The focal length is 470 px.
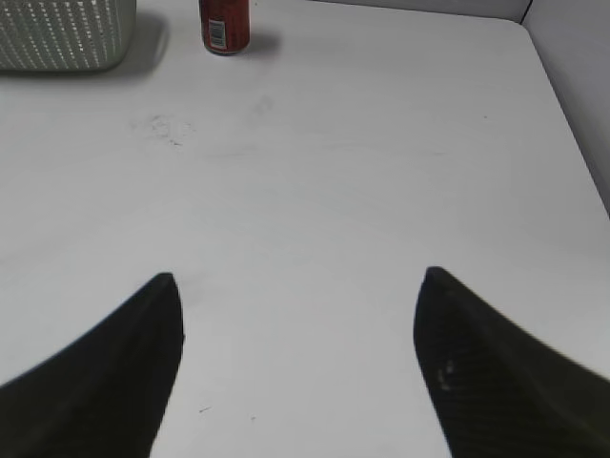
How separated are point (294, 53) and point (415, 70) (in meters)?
0.142

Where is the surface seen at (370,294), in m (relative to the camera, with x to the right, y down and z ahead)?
(0.049, 0.064, 0.363)

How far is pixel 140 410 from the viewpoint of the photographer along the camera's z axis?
92mm

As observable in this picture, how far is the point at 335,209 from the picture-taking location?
1.355 feet

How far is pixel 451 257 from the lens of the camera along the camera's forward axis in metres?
0.390

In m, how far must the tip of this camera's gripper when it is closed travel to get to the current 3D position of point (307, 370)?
0.219

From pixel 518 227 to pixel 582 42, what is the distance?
260 millimetres

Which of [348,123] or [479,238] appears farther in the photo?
[348,123]

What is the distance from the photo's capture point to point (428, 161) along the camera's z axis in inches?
18.00

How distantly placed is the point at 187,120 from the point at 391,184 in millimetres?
212

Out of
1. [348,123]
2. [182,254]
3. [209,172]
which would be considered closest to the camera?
[182,254]

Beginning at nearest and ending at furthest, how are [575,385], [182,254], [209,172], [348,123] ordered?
1. [575,385]
2. [182,254]
3. [209,172]
4. [348,123]

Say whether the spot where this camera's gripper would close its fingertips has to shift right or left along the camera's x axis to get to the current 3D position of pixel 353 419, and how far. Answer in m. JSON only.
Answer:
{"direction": "right", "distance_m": 0.031}

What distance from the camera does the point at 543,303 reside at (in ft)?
1.210

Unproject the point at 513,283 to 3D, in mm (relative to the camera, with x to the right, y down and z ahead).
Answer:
(166, 58, 378)

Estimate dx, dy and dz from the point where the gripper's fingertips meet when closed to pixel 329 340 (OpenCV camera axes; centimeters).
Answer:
(1.7, 6.7, 21.6)

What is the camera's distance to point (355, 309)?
13.93 inches

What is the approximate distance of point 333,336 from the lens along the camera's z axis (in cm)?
34.0

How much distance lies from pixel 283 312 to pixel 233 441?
9.2 cm

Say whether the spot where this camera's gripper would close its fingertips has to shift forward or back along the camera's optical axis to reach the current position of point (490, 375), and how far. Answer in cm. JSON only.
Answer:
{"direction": "back", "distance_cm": 3.9}

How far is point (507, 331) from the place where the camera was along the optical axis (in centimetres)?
8.9

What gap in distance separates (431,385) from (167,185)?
13.62 inches

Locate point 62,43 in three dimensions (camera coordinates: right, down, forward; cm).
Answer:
(-23.9, -16.4, 46.1)

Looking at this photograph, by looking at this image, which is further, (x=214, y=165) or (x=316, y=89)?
(x=316, y=89)

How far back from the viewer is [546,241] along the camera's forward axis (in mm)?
407

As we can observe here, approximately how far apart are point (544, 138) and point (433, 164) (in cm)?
13.2

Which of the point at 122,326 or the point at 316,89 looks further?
the point at 316,89
